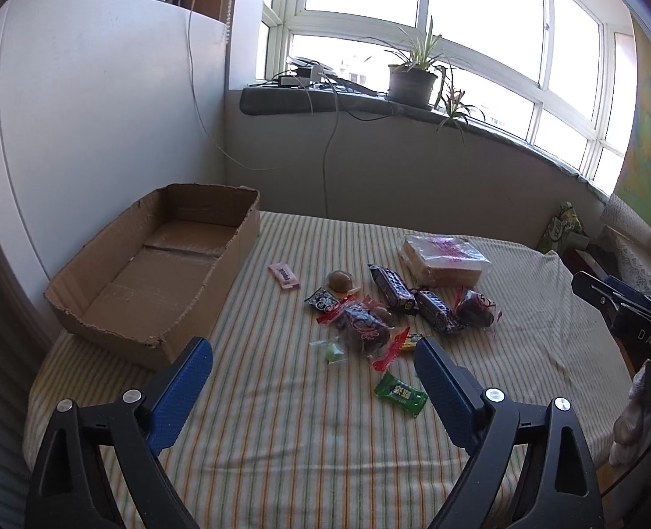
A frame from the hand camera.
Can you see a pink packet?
Yes.

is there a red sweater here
No.

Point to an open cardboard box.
<157, 276>

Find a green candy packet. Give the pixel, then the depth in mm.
<400, 396>, 202 millimeters

